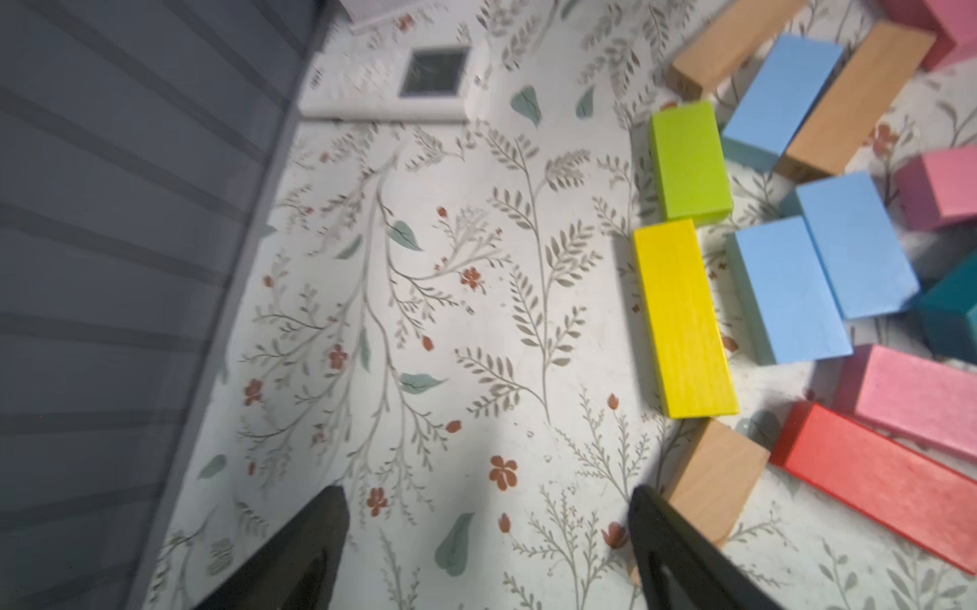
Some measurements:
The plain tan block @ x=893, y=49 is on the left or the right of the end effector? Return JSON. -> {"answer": "right"}
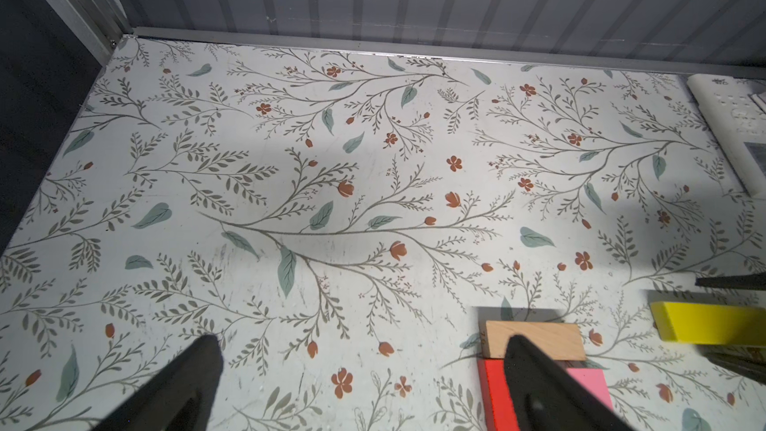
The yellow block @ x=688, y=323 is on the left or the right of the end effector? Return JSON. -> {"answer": "right"}
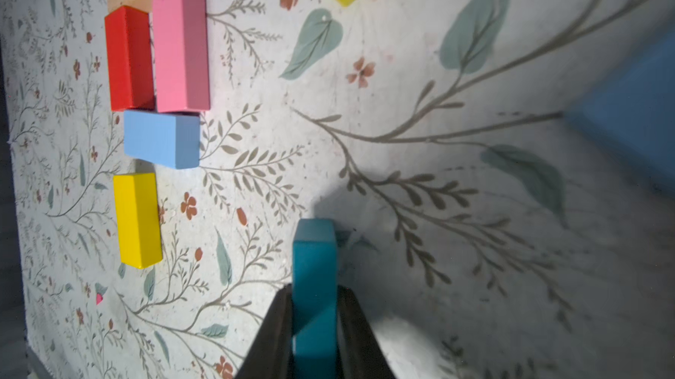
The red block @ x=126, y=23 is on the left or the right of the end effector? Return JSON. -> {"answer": "left"}
